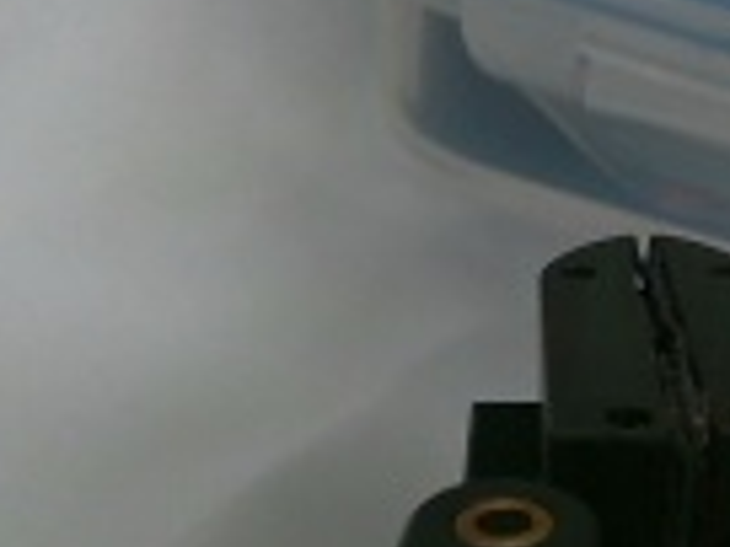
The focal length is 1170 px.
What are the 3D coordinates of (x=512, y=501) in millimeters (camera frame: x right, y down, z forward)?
(9, 14, 71)

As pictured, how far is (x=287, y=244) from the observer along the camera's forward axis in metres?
0.149

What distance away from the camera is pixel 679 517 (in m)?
0.072

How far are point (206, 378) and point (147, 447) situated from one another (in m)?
0.010

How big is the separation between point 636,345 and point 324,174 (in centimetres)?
7.7

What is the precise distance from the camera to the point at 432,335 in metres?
0.142

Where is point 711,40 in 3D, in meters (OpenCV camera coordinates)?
(0.032, -0.021, 0.103)

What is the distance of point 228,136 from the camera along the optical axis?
156 mm

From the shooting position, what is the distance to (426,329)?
14.3cm

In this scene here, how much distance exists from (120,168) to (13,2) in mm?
31

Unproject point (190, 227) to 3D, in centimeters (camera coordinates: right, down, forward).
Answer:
(-2.1, -0.6, 15.0)

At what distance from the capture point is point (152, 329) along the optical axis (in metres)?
0.144

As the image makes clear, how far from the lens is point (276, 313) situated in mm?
145

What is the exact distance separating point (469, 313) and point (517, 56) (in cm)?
3.8

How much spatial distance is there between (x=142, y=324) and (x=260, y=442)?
0.069 ft

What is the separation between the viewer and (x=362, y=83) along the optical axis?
0.159 meters

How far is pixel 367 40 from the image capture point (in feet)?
0.533

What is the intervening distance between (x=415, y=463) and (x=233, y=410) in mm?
22
